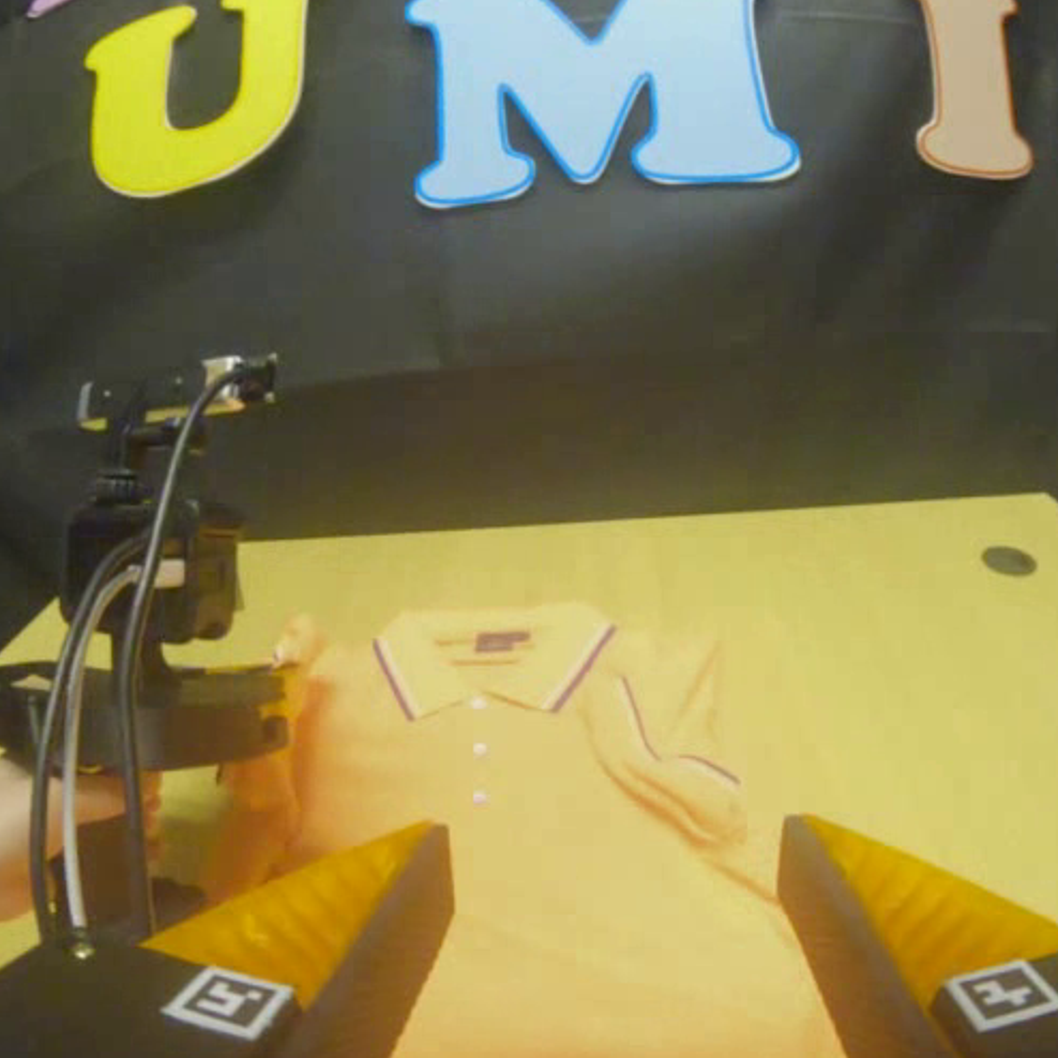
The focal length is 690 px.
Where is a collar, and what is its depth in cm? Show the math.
Pixel: (425, 641)
Endpoints: (381, 667), (599, 654)
Size in the image = √((599 - 381)² + (667 - 654)²) = 218 px
Real size ≈ 15.1 cm
Distance = focal length × real size / size in the image = 690 × 15.1 / 218 = 47.8 cm
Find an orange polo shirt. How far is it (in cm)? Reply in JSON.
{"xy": [568, 1052], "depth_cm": 21.2}
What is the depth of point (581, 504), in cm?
67.3
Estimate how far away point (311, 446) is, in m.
0.634
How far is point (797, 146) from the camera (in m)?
0.523
